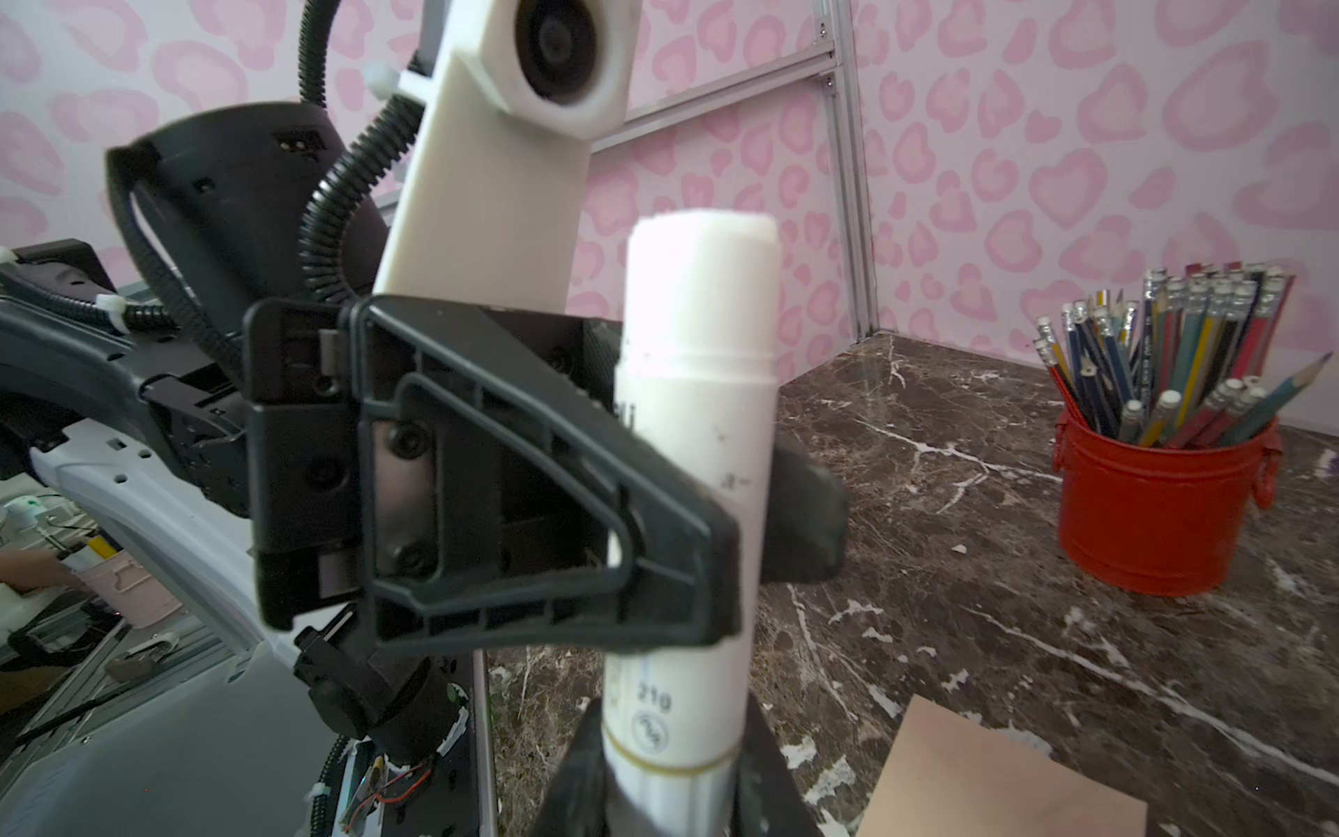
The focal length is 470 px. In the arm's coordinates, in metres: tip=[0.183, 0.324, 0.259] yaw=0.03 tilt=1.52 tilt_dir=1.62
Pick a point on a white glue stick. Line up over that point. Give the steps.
White glue stick: at (694, 376)
Going straight down, the gripper lands at: (660, 688)
Error right in the picture ≈ 0.025 m
Error up in the picture ≈ 0.000 m
Picture right, in the arm's axes = (cos(yaw), sin(yaw)) = (cos(0.03), sin(0.03)) = (1.000, 0.030)
Picture up, in the arm's axes = (-sin(yaw), cos(yaw)) = (-0.030, 1.000)
Move = error right · picture right + error up · picture up = 0.025 · (1.000, 0.030) + 0.000 · (-0.030, 1.000) = (0.025, 0.001) m
New position = tip + move = (0.183, 0.324) + (0.025, 0.001) = (0.208, 0.325) m
Distance to move = √(0.025² + 0.001²) = 0.025 m
Lined up before the move (within 0.02 m)? 0.025 ≥ 0.02, so no
